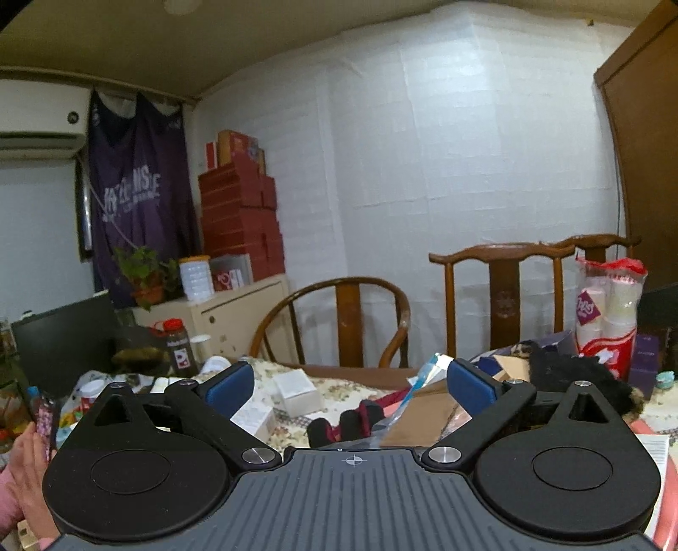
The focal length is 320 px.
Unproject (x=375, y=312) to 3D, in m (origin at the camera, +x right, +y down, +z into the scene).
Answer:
(0.110, 0.119, 1.483)

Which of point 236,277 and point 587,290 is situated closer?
point 587,290

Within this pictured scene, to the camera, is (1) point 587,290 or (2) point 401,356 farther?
(2) point 401,356

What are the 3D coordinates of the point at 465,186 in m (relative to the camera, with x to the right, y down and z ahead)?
(0.490, -0.431, 1.251)

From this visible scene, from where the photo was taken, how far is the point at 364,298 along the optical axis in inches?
58.48

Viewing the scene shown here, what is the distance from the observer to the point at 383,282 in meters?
1.363

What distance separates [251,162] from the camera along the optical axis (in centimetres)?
138.8

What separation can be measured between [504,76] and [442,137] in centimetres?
45.3

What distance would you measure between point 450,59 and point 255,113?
107.5 cm

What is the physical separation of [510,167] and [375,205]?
0.644 m

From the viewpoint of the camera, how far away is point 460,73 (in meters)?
1.132

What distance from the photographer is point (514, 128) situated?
3.705ft

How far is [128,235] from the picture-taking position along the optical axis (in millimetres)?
1289

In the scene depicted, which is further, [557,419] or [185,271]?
[185,271]

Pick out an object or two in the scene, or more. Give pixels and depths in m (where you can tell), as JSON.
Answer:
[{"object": "clear plastic sleeve", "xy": [418, 386]}, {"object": "black-and-red glove", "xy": [354, 420], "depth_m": 0.304}, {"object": "floral cloth", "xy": [339, 388], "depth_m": 0.633}, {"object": "white box", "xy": [299, 392], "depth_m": 0.547}]

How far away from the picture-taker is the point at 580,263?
0.497 meters

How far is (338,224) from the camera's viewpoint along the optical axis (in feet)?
5.009

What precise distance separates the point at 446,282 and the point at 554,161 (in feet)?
2.623
